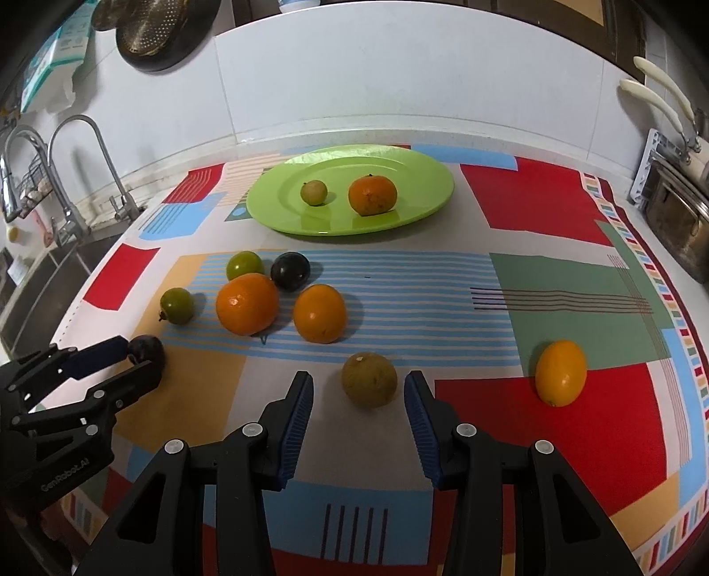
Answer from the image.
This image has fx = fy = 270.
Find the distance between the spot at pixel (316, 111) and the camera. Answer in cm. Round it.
32cm
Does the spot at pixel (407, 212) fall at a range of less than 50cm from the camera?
yep
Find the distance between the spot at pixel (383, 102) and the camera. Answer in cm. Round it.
30cm
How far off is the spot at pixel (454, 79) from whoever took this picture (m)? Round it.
0.26m
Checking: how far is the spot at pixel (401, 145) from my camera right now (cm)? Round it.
33cm
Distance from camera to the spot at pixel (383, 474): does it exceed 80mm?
yep
